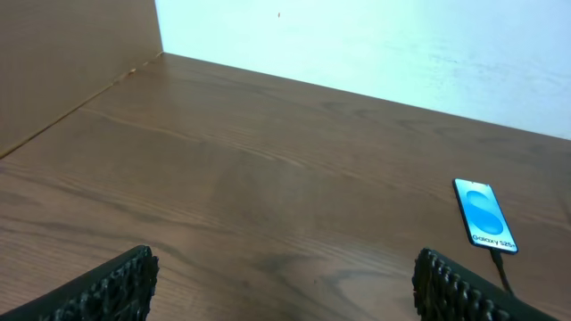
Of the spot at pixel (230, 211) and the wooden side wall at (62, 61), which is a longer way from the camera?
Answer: wooden side wall at (62, 61)
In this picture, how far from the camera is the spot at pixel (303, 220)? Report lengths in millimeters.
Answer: 479
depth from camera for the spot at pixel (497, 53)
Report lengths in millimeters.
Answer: 678
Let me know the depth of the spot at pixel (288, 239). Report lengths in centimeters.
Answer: 45.1
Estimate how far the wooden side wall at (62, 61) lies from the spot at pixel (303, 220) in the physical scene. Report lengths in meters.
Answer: 0.568
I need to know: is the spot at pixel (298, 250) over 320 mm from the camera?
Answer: yes
